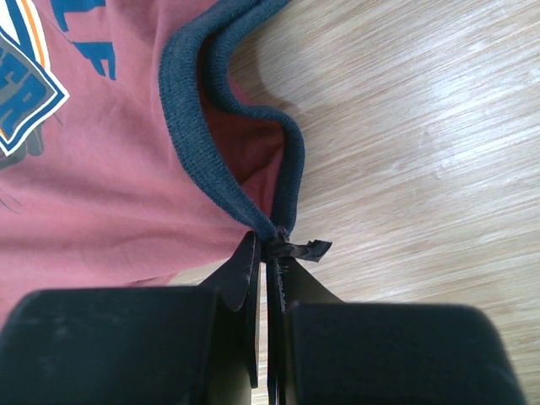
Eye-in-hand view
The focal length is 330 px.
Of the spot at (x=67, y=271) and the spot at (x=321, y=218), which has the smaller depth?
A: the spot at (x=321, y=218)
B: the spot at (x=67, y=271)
A
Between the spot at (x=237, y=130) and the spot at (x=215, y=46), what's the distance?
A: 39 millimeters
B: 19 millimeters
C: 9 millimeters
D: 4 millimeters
A
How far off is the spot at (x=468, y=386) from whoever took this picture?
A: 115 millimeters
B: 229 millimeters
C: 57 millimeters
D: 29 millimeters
D
